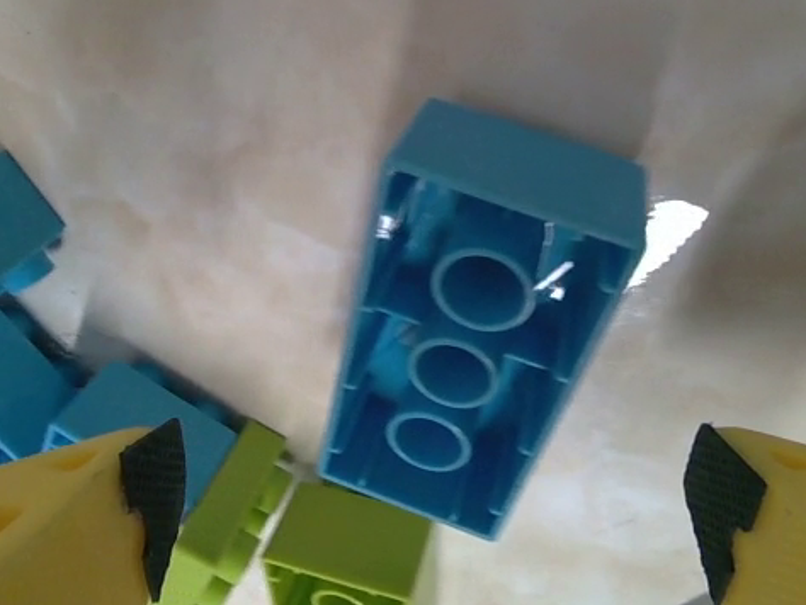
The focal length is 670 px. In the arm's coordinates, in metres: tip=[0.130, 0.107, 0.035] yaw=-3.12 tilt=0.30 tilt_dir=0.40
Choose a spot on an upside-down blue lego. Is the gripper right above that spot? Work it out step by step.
Upside-down blue lego: at (478, 337)
Where the gripper would land: (448, 413)
Error right in the image ≈ 0.003 m
Error up in the image ≈ 0.014 m
Image right, in the arm's axes = (cos(yaw), sin(yaw)) = (cos(-3.12), sin(-3.12)) = (-1.000, -0.022)
Image up, in the arm's axes = (-sin(yaw), cos(yaw)) = (0.022, -1.000)
Move = error right × image right + error up × image up = 0.003 × (-1.000, -0.022) + 0.014 × (0.022, -1.000) = (-0.003, -0.014) m
New position = tip + move = (0.130, 0.107) + (-0.003, -0.014) = (0.127, 0.093) m
Length of the move = √((-0.003)² + (-0.014)²) = 0.014 m
Lined up (within 0.02 m)? 0.014 < 0.02, so yes
